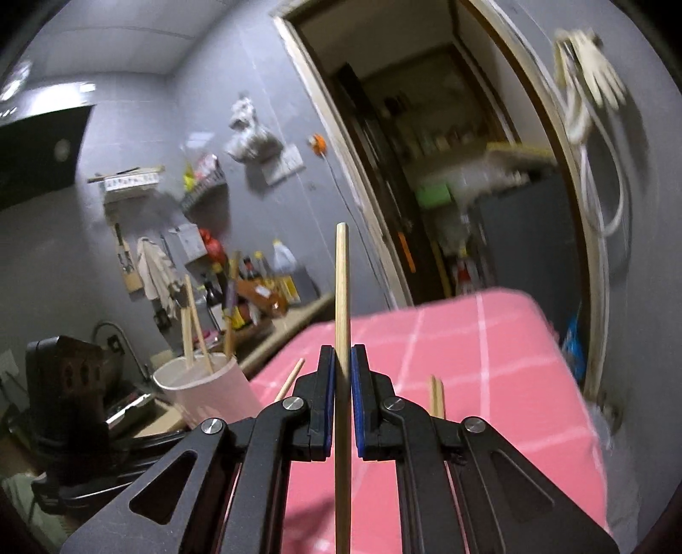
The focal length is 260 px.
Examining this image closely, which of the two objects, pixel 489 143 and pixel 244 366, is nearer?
pixel 244 366

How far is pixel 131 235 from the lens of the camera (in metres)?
0.806

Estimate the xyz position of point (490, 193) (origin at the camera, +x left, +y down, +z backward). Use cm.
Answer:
(-70.2, -41.9, -100.9)

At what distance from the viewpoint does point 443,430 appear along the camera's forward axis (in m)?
0.067

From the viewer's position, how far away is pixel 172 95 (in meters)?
0.994

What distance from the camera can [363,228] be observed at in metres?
0.838

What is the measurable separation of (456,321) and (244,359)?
502mm

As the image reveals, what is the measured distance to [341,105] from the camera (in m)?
0.818

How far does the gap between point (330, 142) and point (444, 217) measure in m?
1.357

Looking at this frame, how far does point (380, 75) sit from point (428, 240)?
1494 millimetres

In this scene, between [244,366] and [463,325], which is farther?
[244,366]

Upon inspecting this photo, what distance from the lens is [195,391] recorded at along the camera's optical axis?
22.1 cm

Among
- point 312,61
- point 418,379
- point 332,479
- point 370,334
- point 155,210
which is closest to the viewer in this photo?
point 332,479

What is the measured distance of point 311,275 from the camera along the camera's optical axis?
3.206 feet

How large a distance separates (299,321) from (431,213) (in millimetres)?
1522

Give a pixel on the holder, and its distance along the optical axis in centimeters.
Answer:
(204, 383), 21.6 centimeters

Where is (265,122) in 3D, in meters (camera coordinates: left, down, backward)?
(0.280, -0.621, -0.838)

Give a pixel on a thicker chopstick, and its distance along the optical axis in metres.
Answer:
(342, 290), 0.135 metres

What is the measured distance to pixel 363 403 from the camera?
0.261 feet
